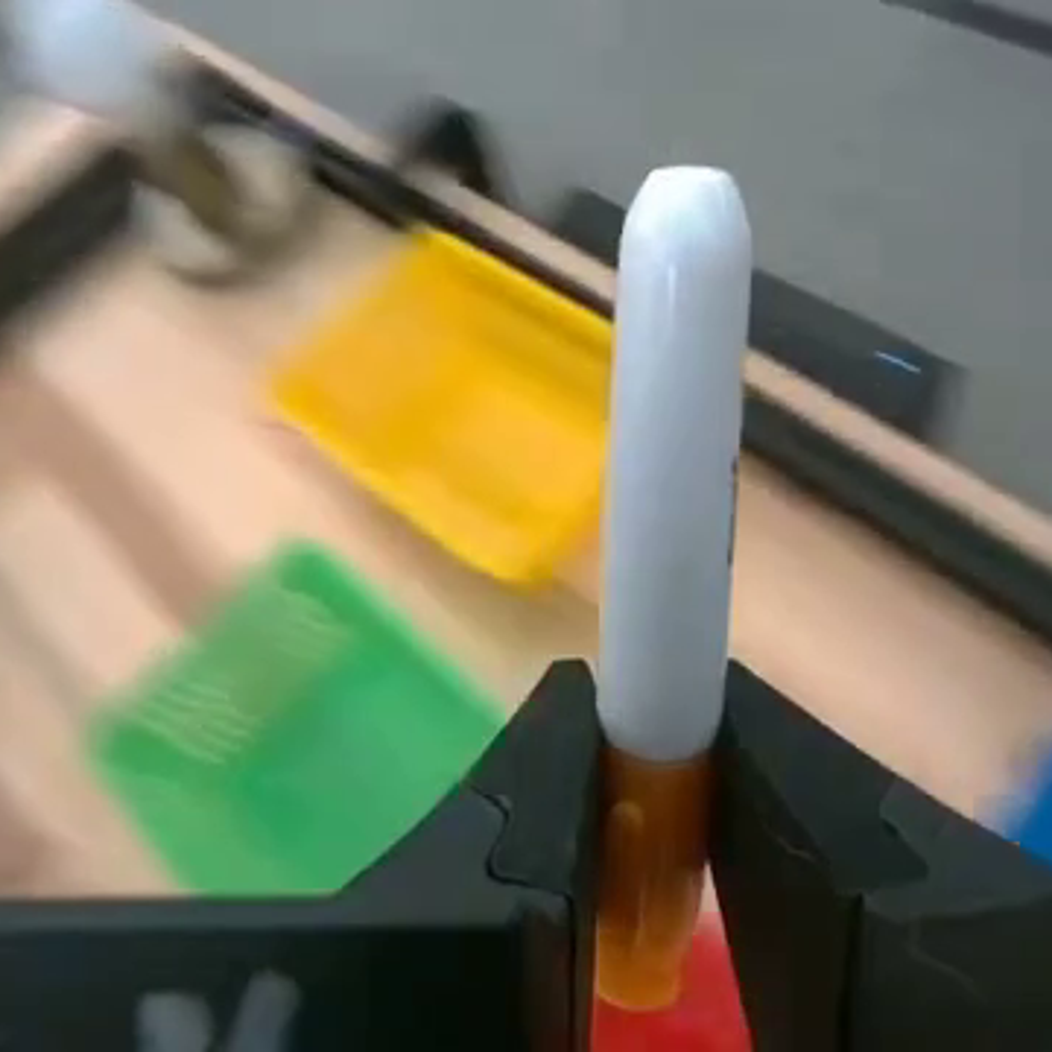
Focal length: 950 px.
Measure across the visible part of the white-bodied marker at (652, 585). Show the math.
Actual size ≈ 1.1 cm
Edge pixels: (607, 583), (729, 591)
Apparent size = √((729 − 607)² + (591 − 583)²) = 122 px
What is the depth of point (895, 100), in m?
1.69
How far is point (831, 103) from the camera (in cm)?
171.6
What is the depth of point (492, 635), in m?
0.39
